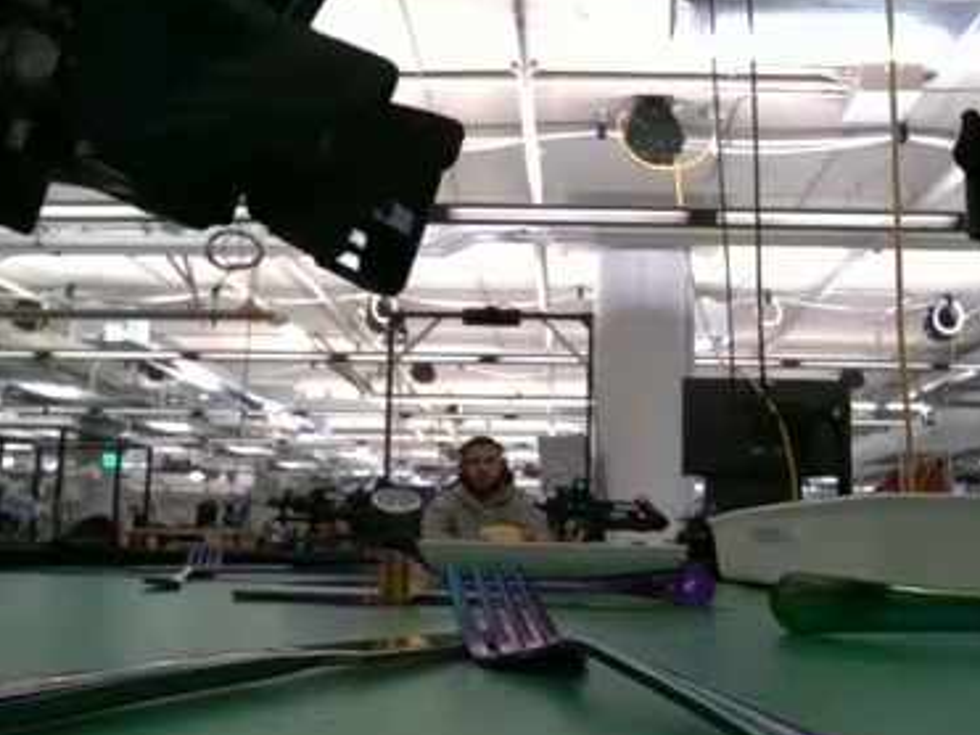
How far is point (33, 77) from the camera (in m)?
0.260
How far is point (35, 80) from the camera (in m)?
0.259
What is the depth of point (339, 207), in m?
0.250
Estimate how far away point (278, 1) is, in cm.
28.0
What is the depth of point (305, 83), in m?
0.204
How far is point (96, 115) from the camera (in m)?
0.212
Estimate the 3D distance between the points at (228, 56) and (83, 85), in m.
0.035
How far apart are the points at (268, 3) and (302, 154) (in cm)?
5.9
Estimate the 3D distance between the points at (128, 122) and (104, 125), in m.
0.005
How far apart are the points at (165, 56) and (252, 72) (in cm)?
3.2
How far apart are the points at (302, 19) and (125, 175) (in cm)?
8.9
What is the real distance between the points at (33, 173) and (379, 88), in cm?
17.3
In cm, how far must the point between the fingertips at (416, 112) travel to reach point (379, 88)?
1.4
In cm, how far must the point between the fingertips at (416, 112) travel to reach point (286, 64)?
3.2
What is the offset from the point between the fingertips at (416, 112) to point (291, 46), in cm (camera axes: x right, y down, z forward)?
-2.9, -1.3, -0.6
